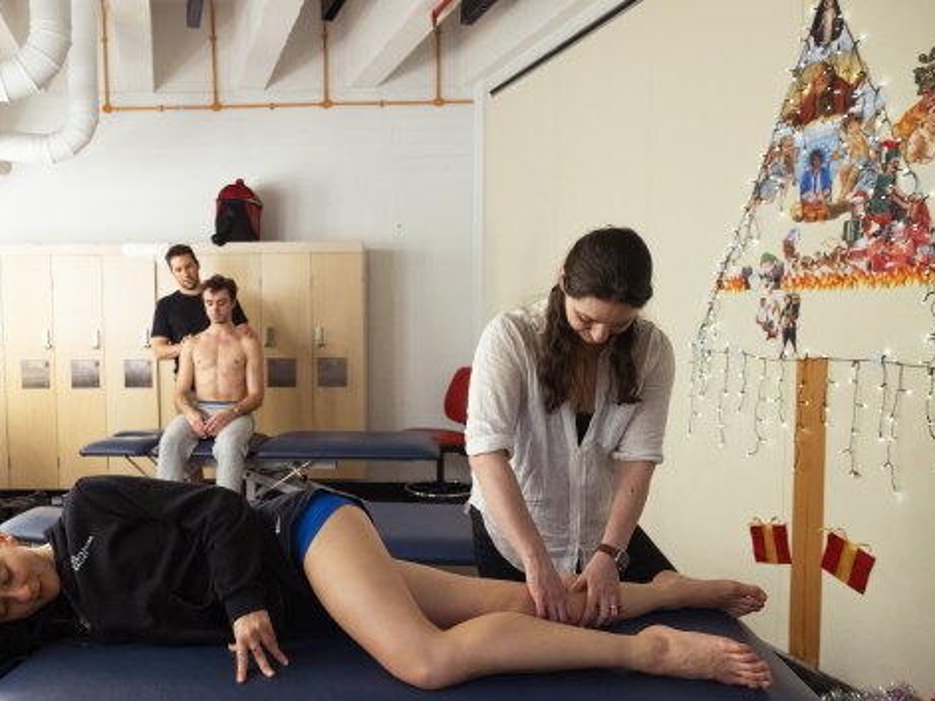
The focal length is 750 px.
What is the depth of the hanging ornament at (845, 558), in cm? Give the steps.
Endpoints: (824, 544), (870, 575)
Real span: about 12.3 cm
Apparent span = sqrt((870 - 824)^2 + (575 - 544)^2) = 55 px
Depth = focal length * real span / apparent span = 750 * 12.3 / 55 = 167.7 cm
